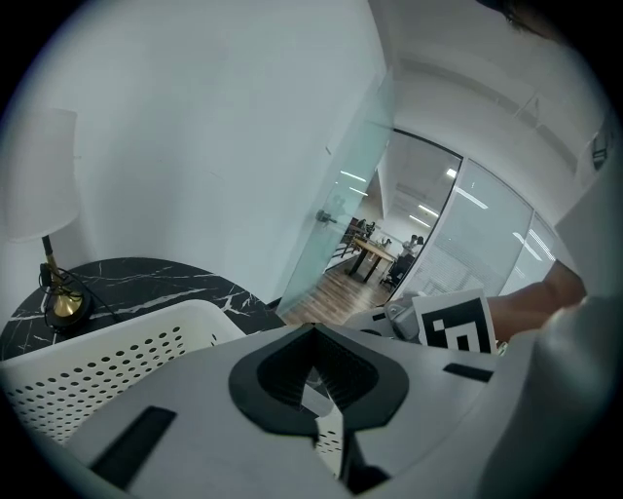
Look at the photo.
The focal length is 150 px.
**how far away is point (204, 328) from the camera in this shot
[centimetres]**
12.7 centimetres

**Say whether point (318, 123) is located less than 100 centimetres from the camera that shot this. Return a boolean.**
True

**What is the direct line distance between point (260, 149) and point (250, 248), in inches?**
18.5 inches

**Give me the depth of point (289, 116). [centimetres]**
50.6 centimetres

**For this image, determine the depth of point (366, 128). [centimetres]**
100.2 centimetres

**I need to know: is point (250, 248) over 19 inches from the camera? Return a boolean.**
True

